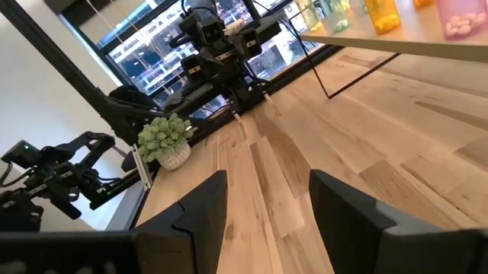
The approach-axis offset between the TCP and the pink bottle near (463, 14) is 7.9 cm.
To bring the tool in line with the pink bottle near (463, 14), nudge it right.
